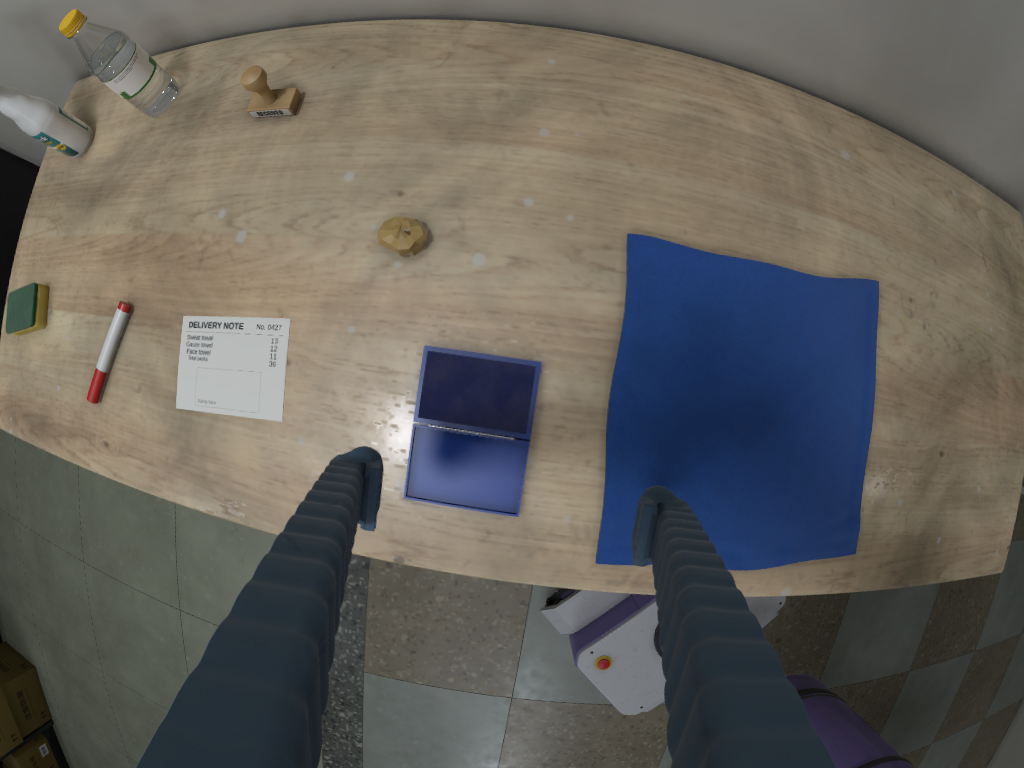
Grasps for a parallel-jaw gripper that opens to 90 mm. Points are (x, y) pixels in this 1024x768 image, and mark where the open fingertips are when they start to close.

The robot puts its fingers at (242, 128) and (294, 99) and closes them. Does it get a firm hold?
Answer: No

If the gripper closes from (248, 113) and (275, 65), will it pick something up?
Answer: Yes

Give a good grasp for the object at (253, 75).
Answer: [[238, 97], [286, 75]]

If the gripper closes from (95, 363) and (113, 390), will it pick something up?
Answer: Yes

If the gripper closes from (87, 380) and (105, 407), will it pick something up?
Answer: No

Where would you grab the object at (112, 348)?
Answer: [[101, 340], [124, 364]]

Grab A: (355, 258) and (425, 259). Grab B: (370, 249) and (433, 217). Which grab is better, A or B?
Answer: B

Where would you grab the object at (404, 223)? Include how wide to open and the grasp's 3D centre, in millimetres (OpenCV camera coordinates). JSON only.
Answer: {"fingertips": [[399, 267], [408, 213]], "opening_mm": 57, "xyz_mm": [-105, -140, 436]}

